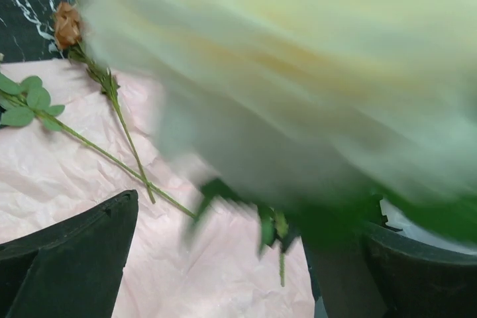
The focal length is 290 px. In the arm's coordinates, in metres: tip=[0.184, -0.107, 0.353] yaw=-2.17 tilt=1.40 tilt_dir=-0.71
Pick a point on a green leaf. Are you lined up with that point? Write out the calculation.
Green leaf: at (18, 117)
Going straight down, the gripper lands at: (99, 271)
Gap right in the image: about -0.154 m
Gap up in the image: about 0.197 m
Image right, in the arm's axes = (cos(yaw), sin(yaw)) = (cos(-2.17), sin(-2.17)) = (-0.564, -0.826)
Image up, in the arm's axes = (-sin(yaw), cos(yaw)) = (0.826, -0.564)
Move = gap right * image right + gap up * image up = -0.154 * (-0.564, -0.826) + 0.197 * (0.826, -0.564) = (0.250, 0.016) m
New position = tip + move = (0.184, -0.107) + (0.250, 0.016) = (0.434, -0.091) m
Length of the move = sqrt(0.250^2 + 0.016^2) = 0.251 m
Lined up (within 0.02 m)? 0.251 >= 0.02, so no
